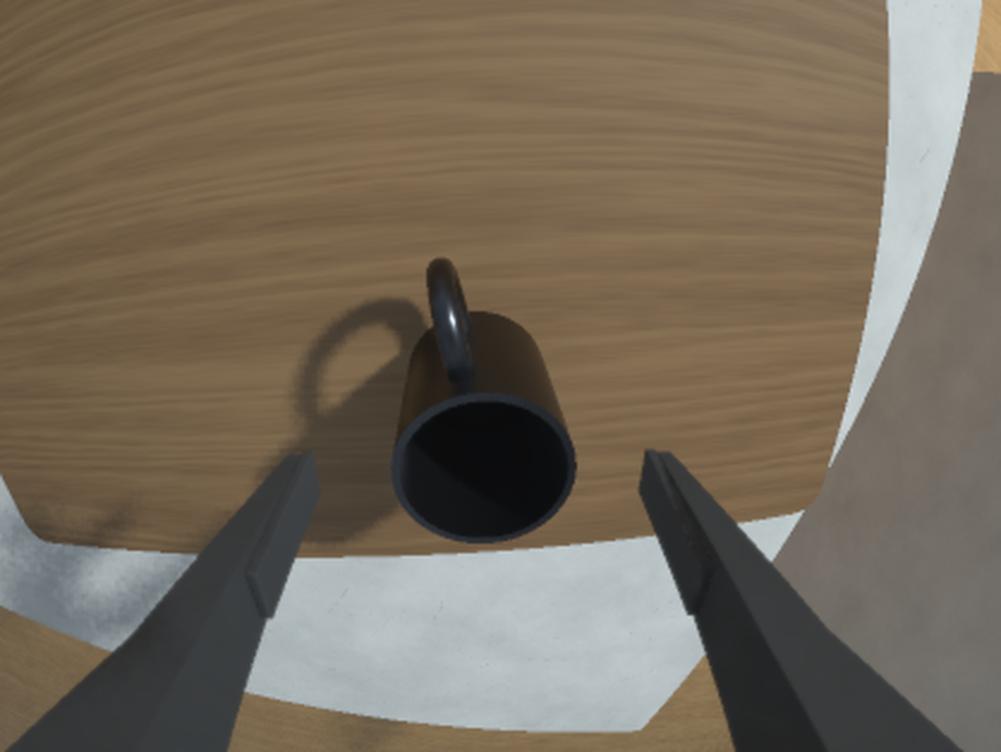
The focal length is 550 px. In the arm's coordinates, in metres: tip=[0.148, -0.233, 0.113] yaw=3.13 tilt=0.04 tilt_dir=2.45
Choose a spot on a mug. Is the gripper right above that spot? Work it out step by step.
Mug: at (482, 444)
Going straight down, the gripper lands at: (465, 277)
Offset right in the image ≈ 0.007 m
Offset up in the image ≈ -0.078 m
Image right, in the arm's axes = (cos(yaw), sin(yaw)) = (cos(3.13), sin(3.13)) = (-1.000, 0.012)
Image up, in the arm's axes = (-sin(yaw), cos(yaw)) = (-0.012, -1.000)
Move = offset right × image right + offset up × image up = 0.007 × (-1.000, 0.012) + (-0.078) × (-0.012, -1.000) = (-0.006, 0.078) m
Target = tip + move = (0.148, -0.233) + (-0.006, 0.078) = (0.142, -0.155) m
Distance to move = √((-0.006)² + 0.078²) = 0.078 m
Lined up (within 0.02 m)? 0.078 ≥ 0.02, so no
